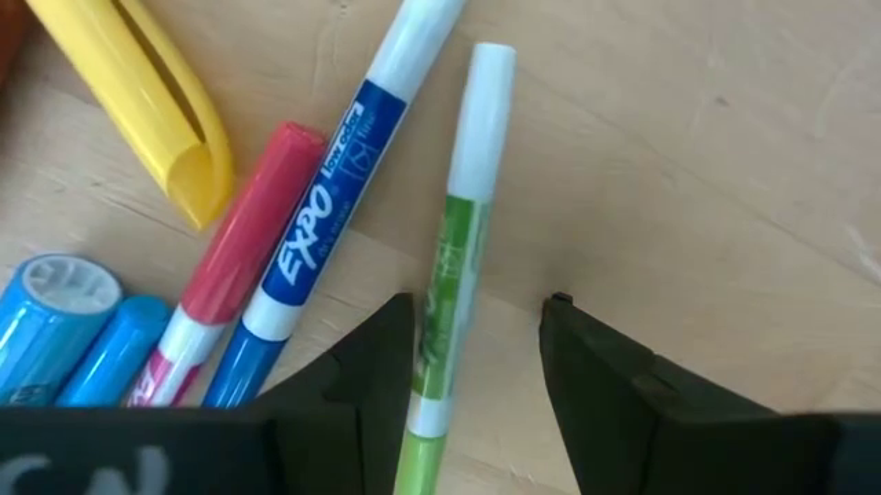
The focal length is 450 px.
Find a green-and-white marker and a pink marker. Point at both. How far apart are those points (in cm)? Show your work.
Green-and-white marker: pixel (482, 132), depth: about 9.3 cm
Pink marker: pixel (218, 290), depth: about 9.7 cm
Difference in the image plane: about 6.7 cm
Depth difference = 9.7 - 9.3 = 0.4 cm
Total distance = sqrt(difference in the image plane^2 + depth difference^2) = sqrt(6.7^2 + 0.4^2) = 6.7 cm
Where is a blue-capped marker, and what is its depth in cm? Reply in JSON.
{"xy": [97, 387], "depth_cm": 10.0}
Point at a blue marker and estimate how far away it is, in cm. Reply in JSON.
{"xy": [365, 136], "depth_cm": 8.8}
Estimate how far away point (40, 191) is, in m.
0.097
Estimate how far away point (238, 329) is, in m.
0.103
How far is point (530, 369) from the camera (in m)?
0.120
